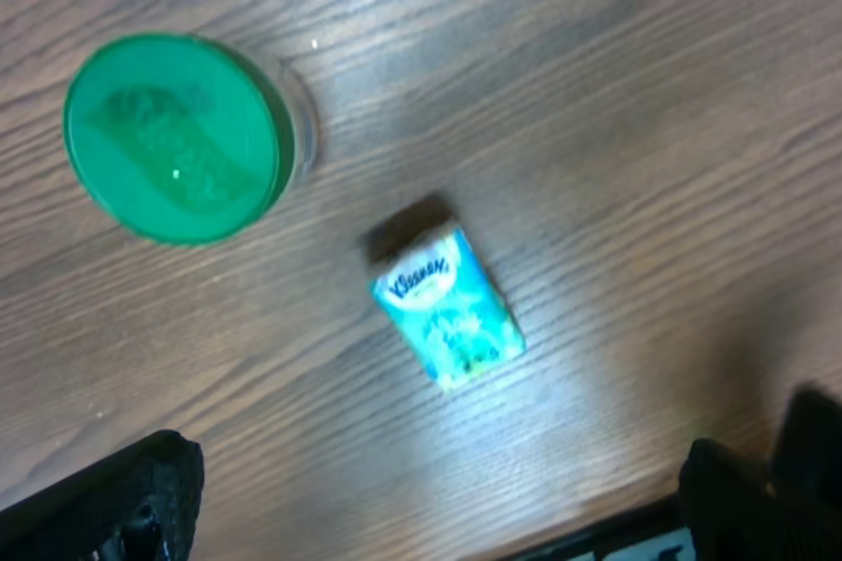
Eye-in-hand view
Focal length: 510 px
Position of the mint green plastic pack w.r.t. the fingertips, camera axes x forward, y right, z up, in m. (0.144, 0.001, 0.027)
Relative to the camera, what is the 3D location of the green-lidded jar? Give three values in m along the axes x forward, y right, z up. (0.156, -0.076, 0.046)
